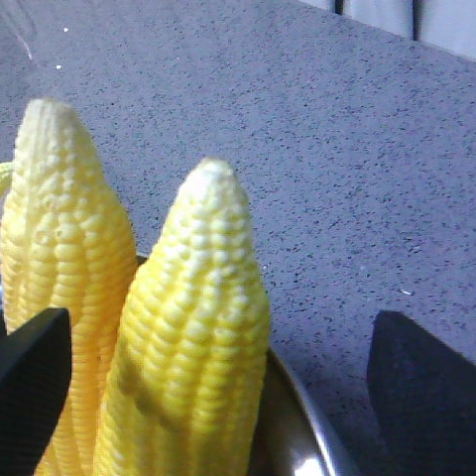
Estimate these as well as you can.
### The gripper must shift which way to line up with the corn near 179,404, left or right?
left

### Would the jaws have to travel up or down in the wrist-cam image to be aimed directly at the corn near 179,404?
down

